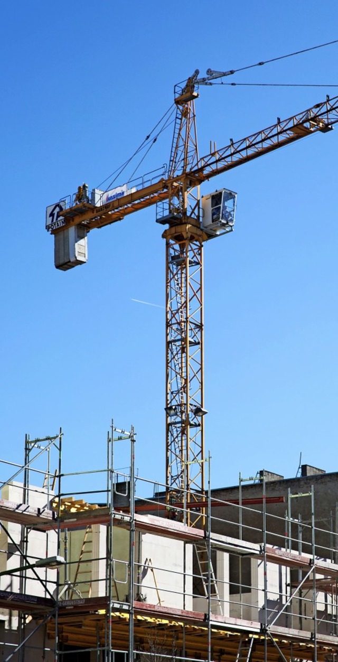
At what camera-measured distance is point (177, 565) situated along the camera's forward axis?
1303 inches

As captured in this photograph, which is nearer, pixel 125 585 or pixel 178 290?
pixel 125 585

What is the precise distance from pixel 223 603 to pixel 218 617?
6188 mm

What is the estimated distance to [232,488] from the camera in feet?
166

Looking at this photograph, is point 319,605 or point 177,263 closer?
point 319,605

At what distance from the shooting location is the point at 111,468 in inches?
1107

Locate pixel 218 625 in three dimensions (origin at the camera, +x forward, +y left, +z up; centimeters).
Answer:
(3039, -133, -793)

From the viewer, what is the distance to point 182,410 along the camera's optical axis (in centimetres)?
5928

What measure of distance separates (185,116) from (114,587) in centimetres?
3876

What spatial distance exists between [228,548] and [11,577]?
20.4 feet

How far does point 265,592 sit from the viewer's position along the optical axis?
32.3 metres

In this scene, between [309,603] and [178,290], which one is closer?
[309,603]

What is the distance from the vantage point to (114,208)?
62.9 metres

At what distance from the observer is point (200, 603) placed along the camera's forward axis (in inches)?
1452

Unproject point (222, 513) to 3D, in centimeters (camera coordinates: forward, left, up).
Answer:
(4897, -230, -793)

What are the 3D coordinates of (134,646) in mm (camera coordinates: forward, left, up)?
(30906, 932, -8631)

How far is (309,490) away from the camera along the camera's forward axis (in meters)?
46.8

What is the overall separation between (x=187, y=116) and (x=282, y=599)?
116 feet

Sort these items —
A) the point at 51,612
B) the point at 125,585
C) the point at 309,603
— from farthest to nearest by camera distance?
1. the point at 309,603
2. the point at 125,585
3. the point at 51,612

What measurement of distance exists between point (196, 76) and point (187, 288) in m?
12.6

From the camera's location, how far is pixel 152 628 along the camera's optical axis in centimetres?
2991

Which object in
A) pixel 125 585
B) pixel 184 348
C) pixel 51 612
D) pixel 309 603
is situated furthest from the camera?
pixel 184 348

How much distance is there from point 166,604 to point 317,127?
32209 millimetres
